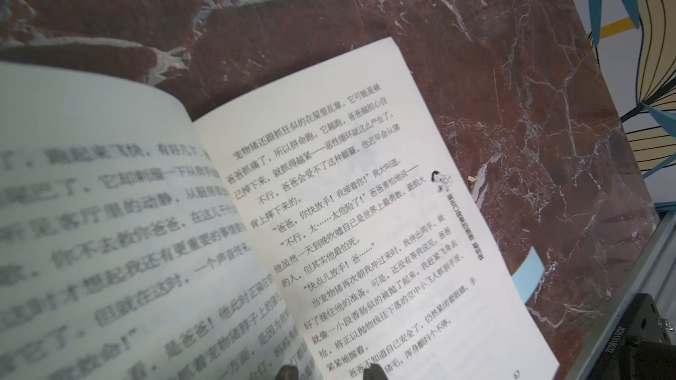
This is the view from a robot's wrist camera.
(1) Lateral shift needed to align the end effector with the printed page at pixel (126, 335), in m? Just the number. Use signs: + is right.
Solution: -0.061
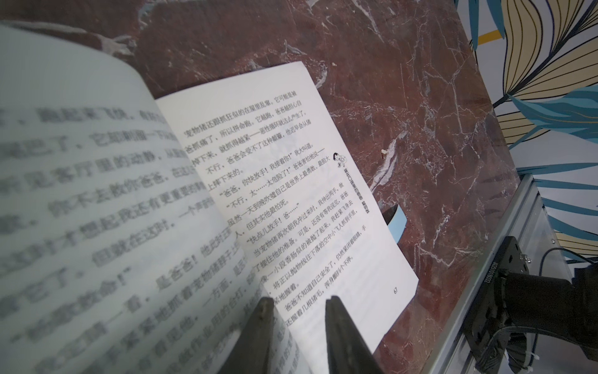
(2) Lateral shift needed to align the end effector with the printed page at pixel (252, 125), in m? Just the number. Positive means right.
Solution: -0.032
